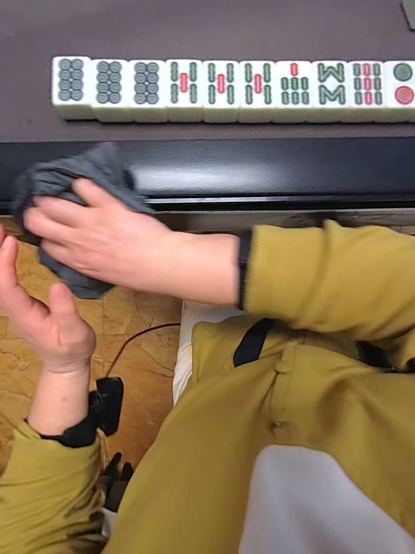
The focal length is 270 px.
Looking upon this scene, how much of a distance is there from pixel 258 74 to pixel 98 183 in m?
0.185

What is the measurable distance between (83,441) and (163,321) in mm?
697

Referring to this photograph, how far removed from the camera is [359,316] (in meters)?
0.197

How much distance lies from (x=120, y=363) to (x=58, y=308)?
818 mm

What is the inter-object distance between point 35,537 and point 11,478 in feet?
0.185

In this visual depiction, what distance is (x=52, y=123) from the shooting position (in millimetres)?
285

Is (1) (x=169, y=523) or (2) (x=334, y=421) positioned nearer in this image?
(2) (x=334, y=421)

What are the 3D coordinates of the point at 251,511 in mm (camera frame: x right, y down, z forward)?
(21, 112, 129)

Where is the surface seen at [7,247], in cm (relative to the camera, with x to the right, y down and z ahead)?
(-16.5, -2.5, 22.3)

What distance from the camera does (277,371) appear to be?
201mm

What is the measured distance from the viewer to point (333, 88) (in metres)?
0.259

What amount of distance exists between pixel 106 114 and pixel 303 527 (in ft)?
1.098

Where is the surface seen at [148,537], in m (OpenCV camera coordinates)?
(-0.040, 0.176, 0.183)

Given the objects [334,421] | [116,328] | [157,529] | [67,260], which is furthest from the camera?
[116,328]

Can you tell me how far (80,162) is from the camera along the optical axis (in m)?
0.221

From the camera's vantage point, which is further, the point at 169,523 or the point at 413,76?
the point at 413,76

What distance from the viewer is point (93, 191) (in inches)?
8.90

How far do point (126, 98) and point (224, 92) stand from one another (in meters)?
0.093

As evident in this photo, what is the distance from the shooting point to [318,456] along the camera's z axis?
0.452ft

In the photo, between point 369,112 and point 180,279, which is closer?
point 180,279

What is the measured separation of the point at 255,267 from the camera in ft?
0.673

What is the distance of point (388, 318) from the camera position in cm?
18.8

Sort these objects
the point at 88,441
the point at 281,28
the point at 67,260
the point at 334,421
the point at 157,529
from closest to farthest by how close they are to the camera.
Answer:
1. the point at 334,421
2. the point at 157,529
3. the point at 67,260
4. the point at 88,441
5. the point at 281,28
